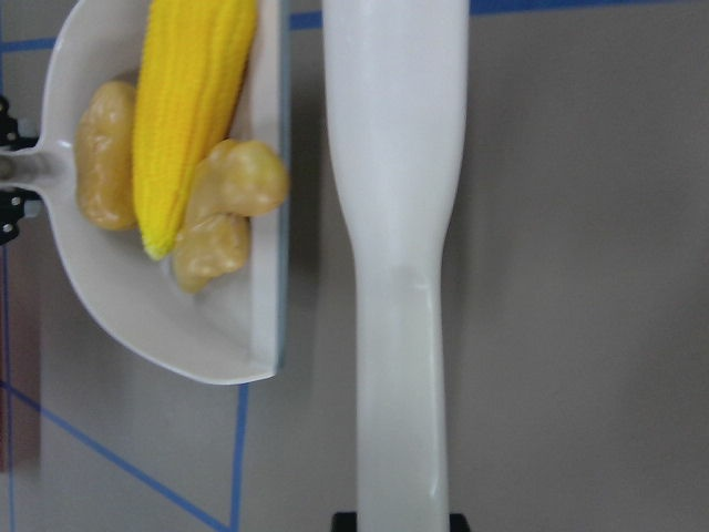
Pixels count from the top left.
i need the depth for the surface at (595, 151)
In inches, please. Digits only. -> 9.6
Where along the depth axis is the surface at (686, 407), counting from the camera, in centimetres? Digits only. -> 23.7
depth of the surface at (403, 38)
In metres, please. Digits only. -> 0.134
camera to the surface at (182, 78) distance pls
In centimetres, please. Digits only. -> 26.5
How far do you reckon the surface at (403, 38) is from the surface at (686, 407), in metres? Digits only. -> 0.214
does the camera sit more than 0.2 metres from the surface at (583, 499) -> Yep.
